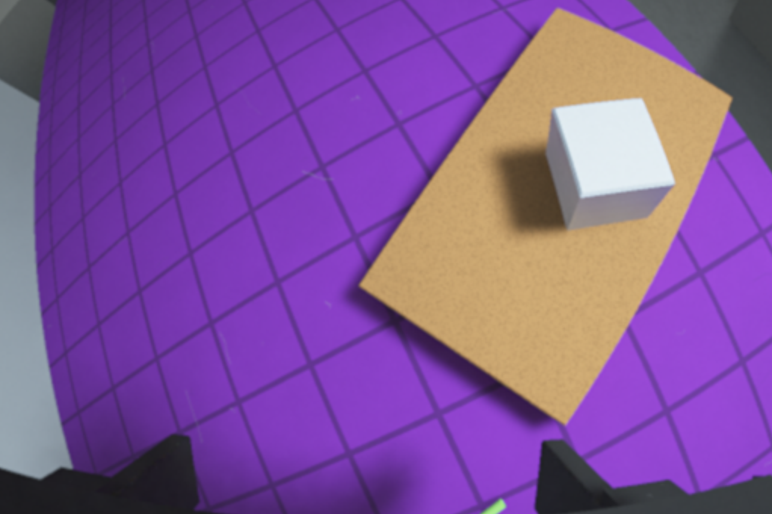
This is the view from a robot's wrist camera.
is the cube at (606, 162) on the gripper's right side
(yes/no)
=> yes
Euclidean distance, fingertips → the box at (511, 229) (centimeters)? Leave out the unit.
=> 13.4
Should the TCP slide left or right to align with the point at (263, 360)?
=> left
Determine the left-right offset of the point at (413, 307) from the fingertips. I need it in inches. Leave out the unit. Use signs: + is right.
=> +0.7
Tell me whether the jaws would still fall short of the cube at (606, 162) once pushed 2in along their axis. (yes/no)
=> no
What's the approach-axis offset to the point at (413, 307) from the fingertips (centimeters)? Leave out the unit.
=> 8.7
